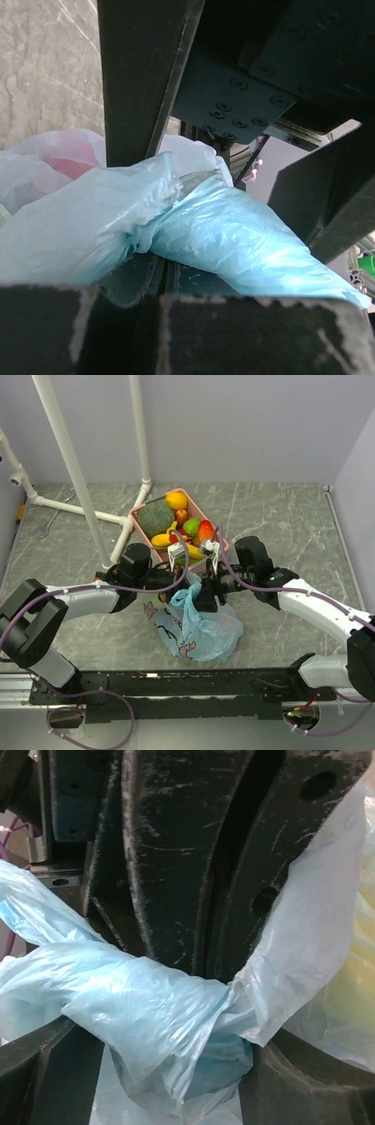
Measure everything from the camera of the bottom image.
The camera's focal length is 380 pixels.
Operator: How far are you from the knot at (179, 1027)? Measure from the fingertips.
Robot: 5.6 centimetres
